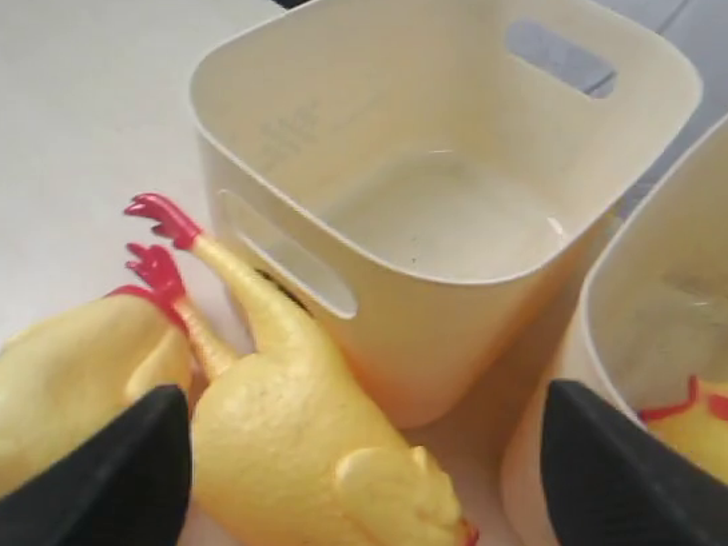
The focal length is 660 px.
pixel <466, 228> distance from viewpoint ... 439 millimeters.
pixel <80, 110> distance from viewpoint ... 467 millimeters.
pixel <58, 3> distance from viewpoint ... 547 millimeters.
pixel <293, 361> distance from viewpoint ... 268 millimeters.
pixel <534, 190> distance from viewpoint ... 458 millimeters.
